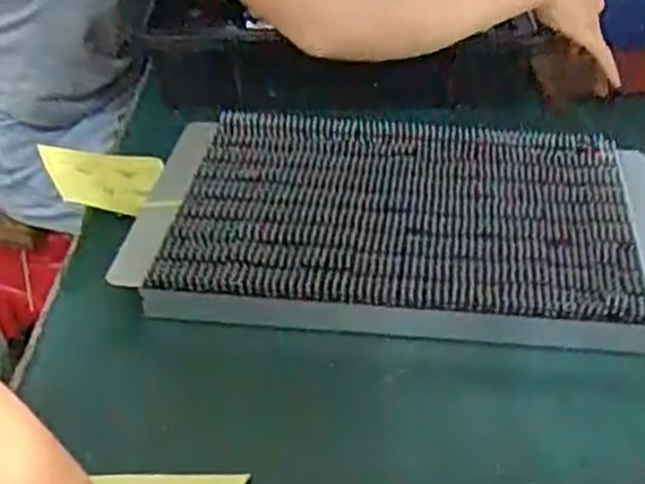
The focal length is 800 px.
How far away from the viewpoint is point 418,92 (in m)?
0.801

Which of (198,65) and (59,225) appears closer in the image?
(198,65)

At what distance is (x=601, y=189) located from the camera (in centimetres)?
61.1

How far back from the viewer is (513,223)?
1.893ft

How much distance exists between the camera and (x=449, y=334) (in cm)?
52.1

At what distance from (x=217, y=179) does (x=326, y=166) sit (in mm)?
83

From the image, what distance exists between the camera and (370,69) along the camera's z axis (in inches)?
30.29

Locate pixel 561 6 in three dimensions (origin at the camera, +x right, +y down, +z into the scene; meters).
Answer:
(0.220, -0.213, 0.737)

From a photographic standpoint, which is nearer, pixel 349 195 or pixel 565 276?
pixel 565 276

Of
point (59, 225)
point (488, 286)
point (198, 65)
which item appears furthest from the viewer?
point (59, 225)

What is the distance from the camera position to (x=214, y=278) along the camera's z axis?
1.725 ft

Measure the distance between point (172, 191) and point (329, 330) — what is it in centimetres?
17.6

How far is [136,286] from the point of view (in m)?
0.535

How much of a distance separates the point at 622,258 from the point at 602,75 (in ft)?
1.167

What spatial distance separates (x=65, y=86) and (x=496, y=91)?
0.485 metres

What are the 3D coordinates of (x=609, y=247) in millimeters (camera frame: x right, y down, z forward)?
(204, 4, 551)

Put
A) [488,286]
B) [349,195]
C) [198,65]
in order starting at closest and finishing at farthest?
[488,286] → [349,195] → [198,65]

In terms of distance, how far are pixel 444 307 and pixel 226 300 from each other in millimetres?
140

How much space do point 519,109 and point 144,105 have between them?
42.1cm

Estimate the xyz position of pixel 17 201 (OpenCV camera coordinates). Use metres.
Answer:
(-0.354, -0.042, 1.009)

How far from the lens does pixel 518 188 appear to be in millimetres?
618

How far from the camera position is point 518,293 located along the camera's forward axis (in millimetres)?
512
